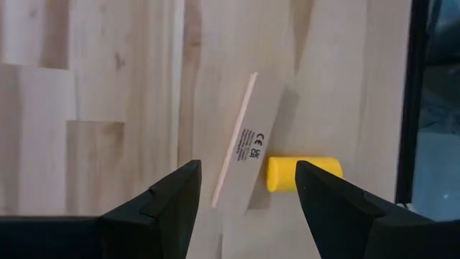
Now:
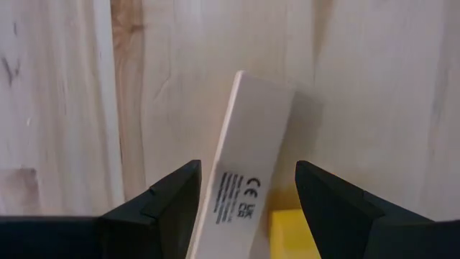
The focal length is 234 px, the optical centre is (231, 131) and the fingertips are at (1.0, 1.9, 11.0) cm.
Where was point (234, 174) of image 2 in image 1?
[249, 130]
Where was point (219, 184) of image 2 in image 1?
[240, 136]
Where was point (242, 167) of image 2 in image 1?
[254, 127]
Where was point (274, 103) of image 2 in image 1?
[273, 92]
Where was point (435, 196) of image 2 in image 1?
[363, 157]
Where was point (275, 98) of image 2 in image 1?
[274, 89]
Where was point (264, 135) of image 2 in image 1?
[267, 110]
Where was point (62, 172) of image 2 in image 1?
[141, 127]
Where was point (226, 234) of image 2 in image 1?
[243, 168]
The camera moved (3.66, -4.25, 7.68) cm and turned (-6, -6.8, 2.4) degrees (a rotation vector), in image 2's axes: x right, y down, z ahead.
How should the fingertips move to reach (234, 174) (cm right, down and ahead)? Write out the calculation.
Same point in image 1: (249, 130)
Lens distortion: small
Corrected for the turn = (249, 130) rotated by (6, 6.8, -2.4) degrees = (277, 104)
Disparity in y = 104 - 174 = -70 px
Pixels from centre = 104 - 131 = -27 px
Depth = (focal length * move down - pixels from centre * move ahead) / disparity = (234 * (-4.25) - (-27) * 7.68) / (-70) = (-994.5 - (-207.36)) / (-70) = -787.14 / (-70) = 11.2 cm
Right of the camera = (x - centre x) * depth / focal length = (234 - 231) * 11.2 / 234 = 0.1 cm
Down from the camera = (y - centre y) * depth / focal length = (174 - 131) * 11.2 / 234 = 2.1 cm
Offset = (right, down, depth) - fingertips = (0.1, 2.1, 11.2) - (1.0, 1.9, 11.0) = (-0.9, 0.2, 0.2) cm
Would the fingertips close on that exact spot? yes
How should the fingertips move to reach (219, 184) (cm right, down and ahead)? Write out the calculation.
Same point in image 1: (240, 136)
Lens distortion: small
Corrected for the turn = (240, 136) rotated by (6, 6.8, -2.4) degrees = (268, 110)
Disparity in y = 110 - 184 = -74 px
Pixels from centre = 110 - 131 = -21 px
Depth = (focal length * move down - pixels from centre * move ahead) / disparity = (234 * (-4.25) - (-21) * 7.68) / (-74) = (-994.5 - (-161.28)) / (-74) = -833.22 / (-74) = 11.3 cm
Right of the camera = (x - centre x) * depth / focal length = (219 - 231) * 11.3 / 234 = -0.6 cm
Down from the camera = (y - centre y) * depth / focal length = (184 - 131) * 11.3 / 234 = 2.6 cm
Offset = (right, down, depth) - fingertips = (-0.6, 2.6, 11.3) - (1.0, 1.9, 11.0) = (-1.6, 0.7, 0.3) cm
Would the fingertips close on that exact spot? yes
